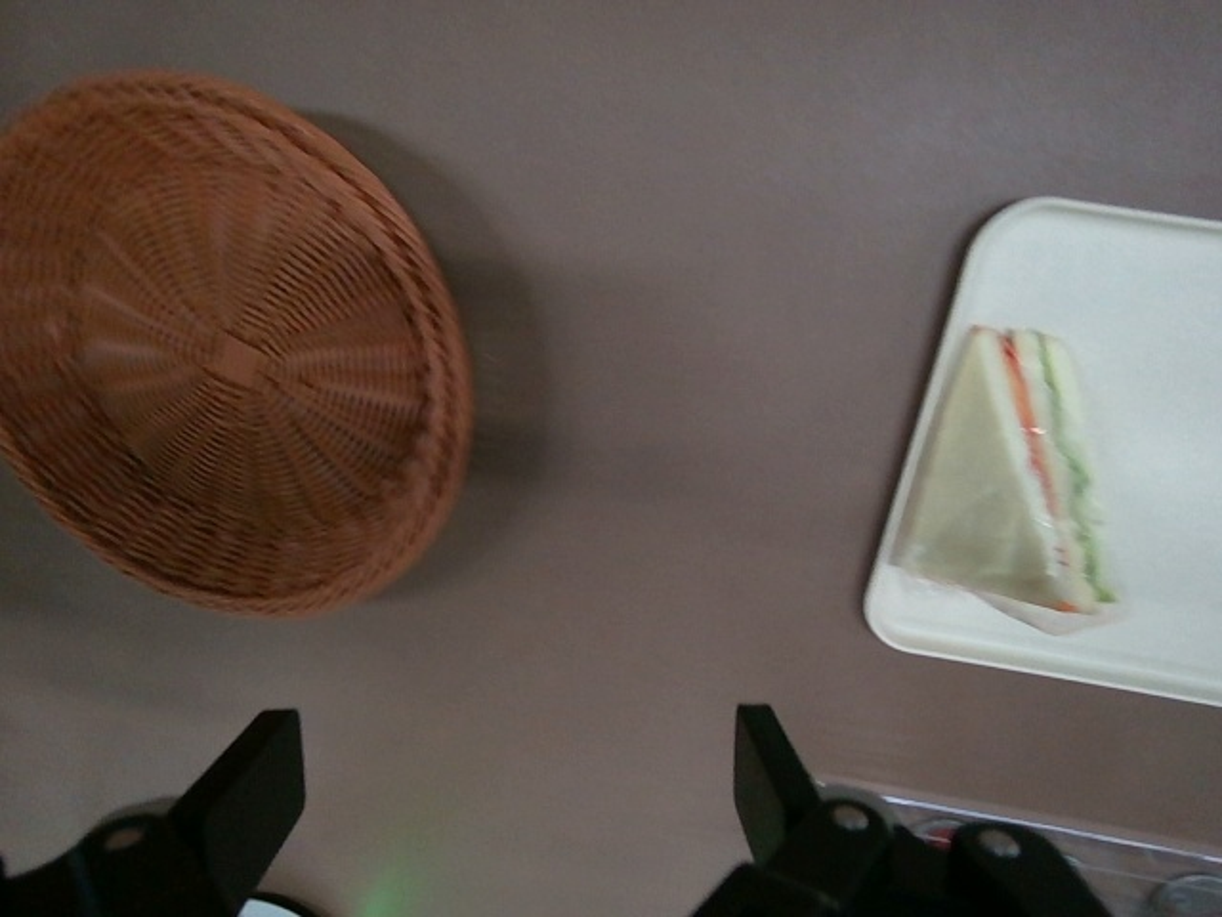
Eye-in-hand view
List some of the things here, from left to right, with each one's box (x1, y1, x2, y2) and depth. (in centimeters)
1. brown wicker basket: [0, 73, 472, 615]; 43.4 cm
2. white tray: [865, 199, 1222, 705]; 37.9 cm
3. wrapped triangle sandwich: [895, 327, 1115, 613]; 37.0 cm

